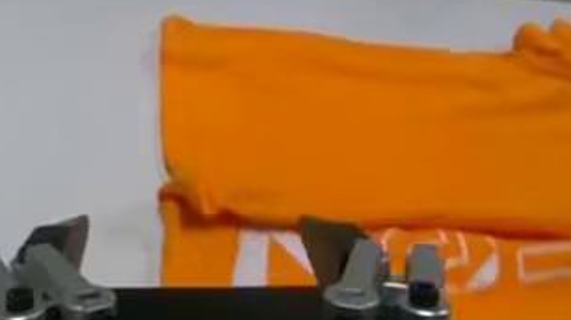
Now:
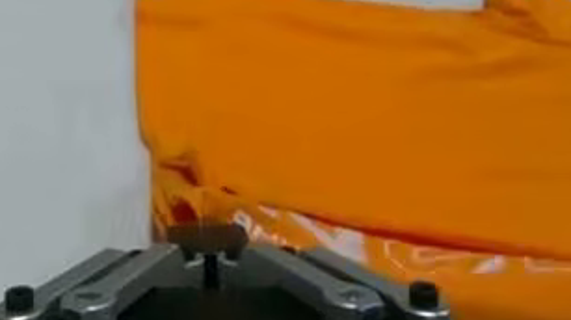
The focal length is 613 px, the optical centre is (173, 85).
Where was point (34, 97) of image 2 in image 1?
[22, 227]
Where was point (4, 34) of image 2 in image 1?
out of view
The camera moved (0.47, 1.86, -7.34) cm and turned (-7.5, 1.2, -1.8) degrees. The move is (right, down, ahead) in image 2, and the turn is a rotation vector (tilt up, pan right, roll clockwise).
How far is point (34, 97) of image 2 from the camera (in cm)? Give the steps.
Same point in image 1: (22, 227)
Lens distortion: small
Corrected for the turn = (22, 227) rotated by (7.5, -1.2, 1.8) degrees = (9, 140)
Shift in y = 140 - 97 = 43 px
Pixels from centre = 140 - 85 = 55 px
Depth = (focal length · move down - pixels from centre · move ahead) / shift = (613 · 1.86 - 55 · (-7.34)) / 43 = (1140.18 - (-403.7)) / 43 = 1543.88 / 43 = 35.9 cm
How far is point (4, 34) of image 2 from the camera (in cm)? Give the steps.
Same point in image 1: out of view, so can't triangulate
Estimated depth ≈ 40.1 cm
